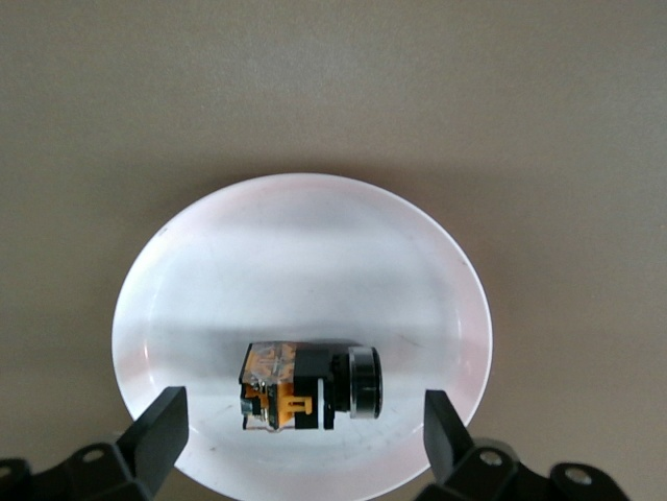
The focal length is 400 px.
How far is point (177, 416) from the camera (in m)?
0.14
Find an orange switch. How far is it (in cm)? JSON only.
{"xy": [309, 387], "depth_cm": 18.4}
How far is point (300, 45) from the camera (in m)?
0.17
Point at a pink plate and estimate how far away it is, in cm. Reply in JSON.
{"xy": [302, 251], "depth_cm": 19.9}
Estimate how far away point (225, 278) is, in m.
0.20
